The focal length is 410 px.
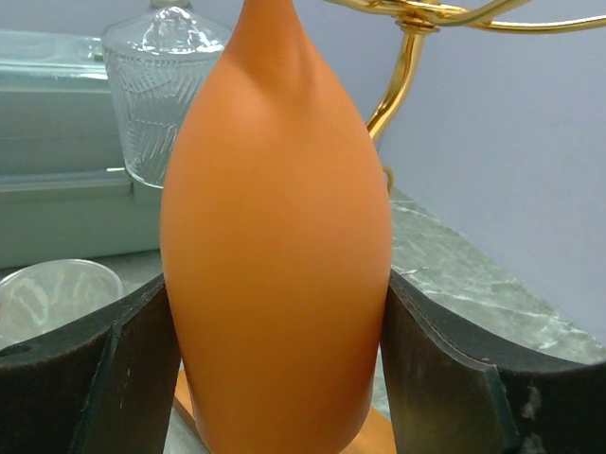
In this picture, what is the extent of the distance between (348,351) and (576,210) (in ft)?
1.728

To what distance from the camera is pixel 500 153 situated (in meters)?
0.603

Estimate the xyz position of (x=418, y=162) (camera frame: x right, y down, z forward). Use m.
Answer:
(0.208, -0.118, 0.746)

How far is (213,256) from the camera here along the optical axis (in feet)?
0.329

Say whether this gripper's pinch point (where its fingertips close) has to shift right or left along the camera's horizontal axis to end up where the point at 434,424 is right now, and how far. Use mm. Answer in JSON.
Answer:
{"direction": "right", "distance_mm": 34}

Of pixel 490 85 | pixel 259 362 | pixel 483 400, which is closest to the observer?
pixel 483 400

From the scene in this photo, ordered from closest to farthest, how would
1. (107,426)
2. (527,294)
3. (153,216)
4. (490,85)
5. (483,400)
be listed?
(483,400)
(107,426)
(153,216)
(527,294)
(490,85)

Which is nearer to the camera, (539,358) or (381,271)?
(539,358)

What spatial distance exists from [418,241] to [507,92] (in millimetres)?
248

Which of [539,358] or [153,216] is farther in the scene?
[153,216]

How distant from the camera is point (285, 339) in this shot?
105mm

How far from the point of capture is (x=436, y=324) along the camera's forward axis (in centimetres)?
9.3

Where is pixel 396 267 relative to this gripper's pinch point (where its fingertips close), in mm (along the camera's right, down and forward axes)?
(135, 37, 417)

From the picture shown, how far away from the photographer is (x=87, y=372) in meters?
0.076

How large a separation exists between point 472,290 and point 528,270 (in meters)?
0.100

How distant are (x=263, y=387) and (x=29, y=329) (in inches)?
5.81

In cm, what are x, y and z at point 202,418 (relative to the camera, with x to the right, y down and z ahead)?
(-3.0, 5.7, 12.1)

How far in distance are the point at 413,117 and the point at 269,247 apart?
71.6 centimetres

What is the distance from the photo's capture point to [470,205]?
25.85 inches

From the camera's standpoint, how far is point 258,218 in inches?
3.80

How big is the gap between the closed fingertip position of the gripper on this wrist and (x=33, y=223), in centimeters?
37.8

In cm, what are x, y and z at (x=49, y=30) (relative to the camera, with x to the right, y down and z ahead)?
(-31.1, -24.1, 49.5)

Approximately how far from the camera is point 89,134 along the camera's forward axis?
1.328ft

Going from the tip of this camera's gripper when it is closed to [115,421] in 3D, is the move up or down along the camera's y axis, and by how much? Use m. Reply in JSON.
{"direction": "down", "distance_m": 0.023}

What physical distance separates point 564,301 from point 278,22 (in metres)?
0.582

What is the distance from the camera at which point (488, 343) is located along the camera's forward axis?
0.080 metres

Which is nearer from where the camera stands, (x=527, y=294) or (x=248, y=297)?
(x=248, y=297)
